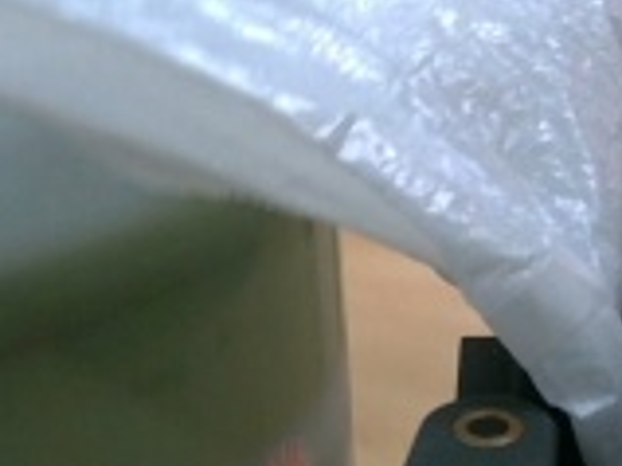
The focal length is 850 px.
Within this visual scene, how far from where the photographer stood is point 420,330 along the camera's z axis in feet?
1.564

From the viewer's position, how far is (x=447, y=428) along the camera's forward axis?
7.1cm

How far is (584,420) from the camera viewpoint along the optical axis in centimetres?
7.3

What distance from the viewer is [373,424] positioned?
16.15 inches

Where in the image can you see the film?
(264, 9)

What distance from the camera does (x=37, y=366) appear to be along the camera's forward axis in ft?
0.534
